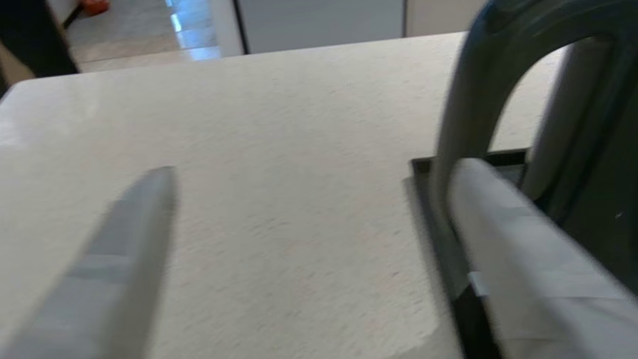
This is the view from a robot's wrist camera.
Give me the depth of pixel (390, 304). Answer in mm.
369
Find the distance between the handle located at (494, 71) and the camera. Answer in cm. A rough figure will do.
21
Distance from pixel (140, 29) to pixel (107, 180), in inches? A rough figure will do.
120
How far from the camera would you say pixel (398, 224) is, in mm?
428
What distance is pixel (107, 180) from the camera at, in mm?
503
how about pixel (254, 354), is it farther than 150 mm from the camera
yes
